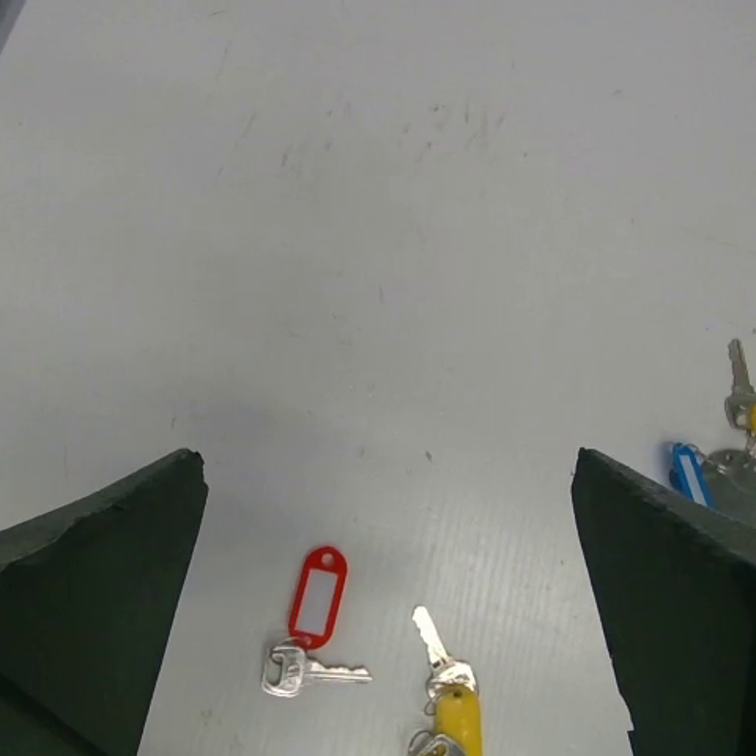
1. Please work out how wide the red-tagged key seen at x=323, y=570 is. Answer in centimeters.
Close to 2.1 cm.
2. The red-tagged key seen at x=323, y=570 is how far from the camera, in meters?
0.309 m, roughly.
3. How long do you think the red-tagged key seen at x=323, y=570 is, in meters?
It's about 0.050 m long.
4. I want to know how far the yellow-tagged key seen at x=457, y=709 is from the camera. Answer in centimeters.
About 30.0 cm from the camera.
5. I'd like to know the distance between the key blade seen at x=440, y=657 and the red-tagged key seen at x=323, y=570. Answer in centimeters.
~7.3 cm
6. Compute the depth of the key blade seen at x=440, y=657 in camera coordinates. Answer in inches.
Its depth is about 12.1 in.
